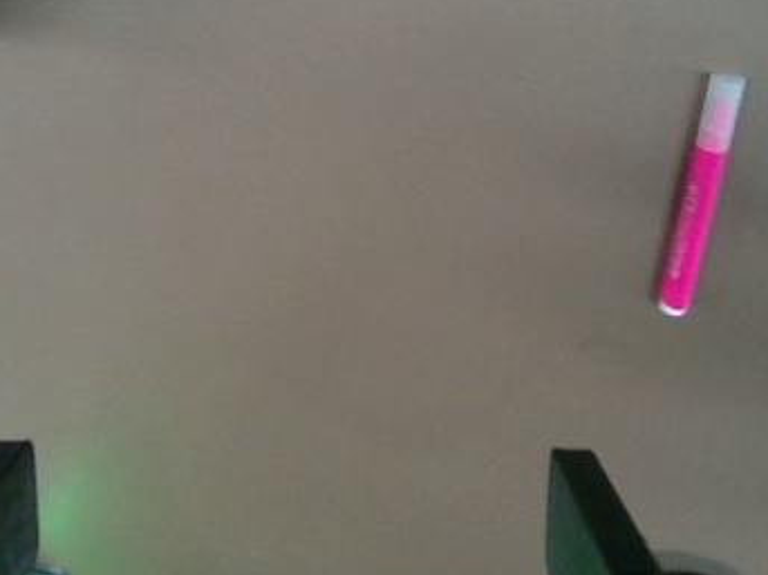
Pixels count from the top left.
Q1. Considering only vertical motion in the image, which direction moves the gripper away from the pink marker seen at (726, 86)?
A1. Down

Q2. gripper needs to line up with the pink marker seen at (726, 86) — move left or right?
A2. Right

